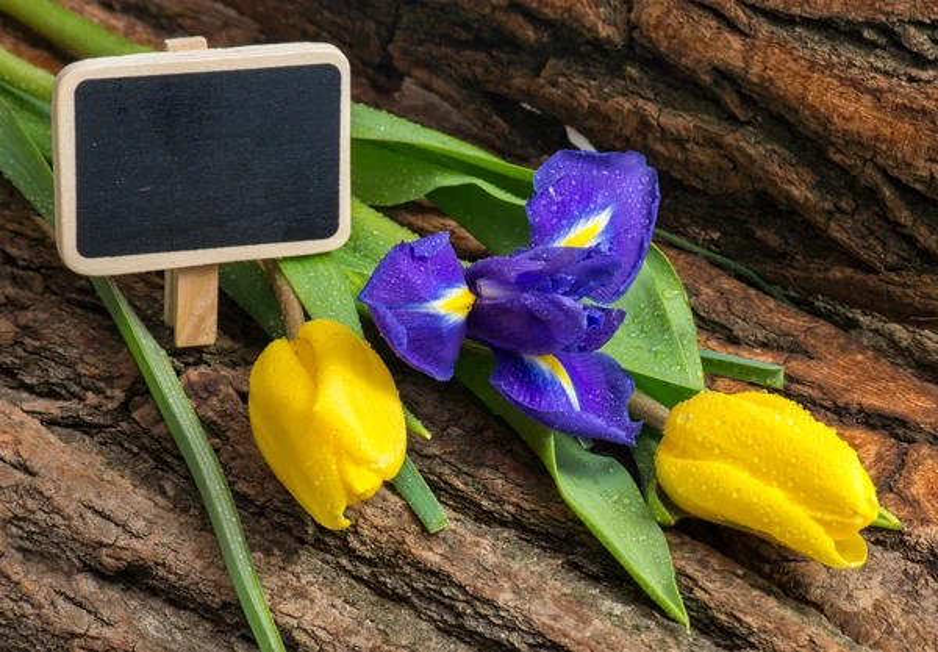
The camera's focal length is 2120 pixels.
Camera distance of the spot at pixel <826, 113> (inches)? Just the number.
25.3

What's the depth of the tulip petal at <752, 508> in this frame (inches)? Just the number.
20.9

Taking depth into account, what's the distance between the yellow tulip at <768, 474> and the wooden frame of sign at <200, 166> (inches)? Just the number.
6.6

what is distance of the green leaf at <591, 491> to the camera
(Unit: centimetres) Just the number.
56.0

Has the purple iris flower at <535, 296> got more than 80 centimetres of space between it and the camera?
No.

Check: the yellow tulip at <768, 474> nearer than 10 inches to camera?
No.

